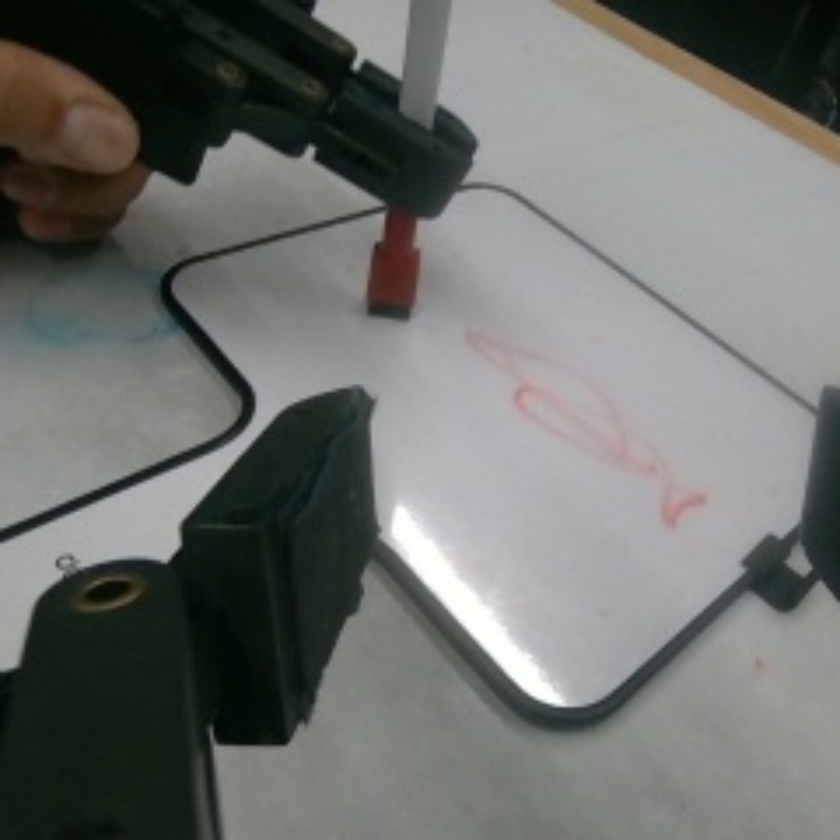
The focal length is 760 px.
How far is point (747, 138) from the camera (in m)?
0.449
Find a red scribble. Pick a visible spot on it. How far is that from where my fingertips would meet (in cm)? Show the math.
Where the fingertips would meet: at (590, 463), depth ≈ 11.2 cm
Red scribble: at (575, 411), depth ≈ 24.8 cm
Ahead = object depth - fingertip depth = 24.8 - 11.2 = 13.6 cm
Right of the fingertips ≈ 0.6 cm
Down from the fingertips ≈ -0.9 cm
Straight-line distance = √(ahead² + right² + down²) = √(13.6² + 0.6² + (-0.9)²) = 13.6 cm
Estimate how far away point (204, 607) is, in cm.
7.0
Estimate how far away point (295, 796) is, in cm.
15.5
